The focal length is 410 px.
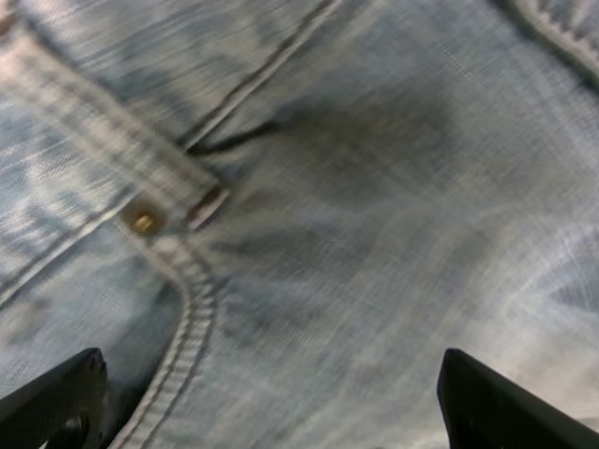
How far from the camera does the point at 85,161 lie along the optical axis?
0.087m

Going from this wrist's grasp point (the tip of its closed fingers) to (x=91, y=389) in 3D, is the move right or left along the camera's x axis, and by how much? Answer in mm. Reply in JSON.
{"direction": "left", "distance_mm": 39}

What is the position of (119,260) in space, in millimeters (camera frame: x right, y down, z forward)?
(-47, 9, 103)

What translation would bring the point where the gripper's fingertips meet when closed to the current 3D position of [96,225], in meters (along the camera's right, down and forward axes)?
(-0.043, -0.034, 0.001)

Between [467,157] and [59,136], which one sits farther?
[467,157]

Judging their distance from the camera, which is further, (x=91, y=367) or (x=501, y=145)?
(x=501, y=145)

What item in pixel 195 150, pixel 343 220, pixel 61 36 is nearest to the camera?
pixel 61 36

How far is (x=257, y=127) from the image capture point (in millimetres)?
97

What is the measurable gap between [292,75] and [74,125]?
4.8 centimetres

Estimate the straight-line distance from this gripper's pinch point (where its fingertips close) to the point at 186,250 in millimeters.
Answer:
38

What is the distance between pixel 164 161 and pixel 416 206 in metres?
0.074

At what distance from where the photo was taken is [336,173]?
111 mm

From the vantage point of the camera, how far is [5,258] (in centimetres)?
9.3

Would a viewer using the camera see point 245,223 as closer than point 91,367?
No

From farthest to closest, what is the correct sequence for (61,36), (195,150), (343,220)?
(343,220) → (195,150) → (61,36)

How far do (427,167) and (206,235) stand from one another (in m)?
0.065

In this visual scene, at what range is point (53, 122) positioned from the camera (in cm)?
8.0

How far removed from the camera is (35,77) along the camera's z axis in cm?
7.5

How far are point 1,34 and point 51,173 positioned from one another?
2.9cm

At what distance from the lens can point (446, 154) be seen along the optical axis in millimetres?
118

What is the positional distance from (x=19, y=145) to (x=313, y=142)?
0.066m

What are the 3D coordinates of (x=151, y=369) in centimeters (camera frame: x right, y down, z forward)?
(-4.5, 4.4, 11.9)

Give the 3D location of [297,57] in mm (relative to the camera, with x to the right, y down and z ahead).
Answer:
(0, -37, 89)

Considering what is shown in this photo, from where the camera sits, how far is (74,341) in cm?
11.1

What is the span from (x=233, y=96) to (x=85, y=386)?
0.069 metres

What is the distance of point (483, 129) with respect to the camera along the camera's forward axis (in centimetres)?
11.7

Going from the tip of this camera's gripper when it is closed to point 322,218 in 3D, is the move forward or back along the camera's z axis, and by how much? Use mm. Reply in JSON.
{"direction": "forward", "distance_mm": 21}
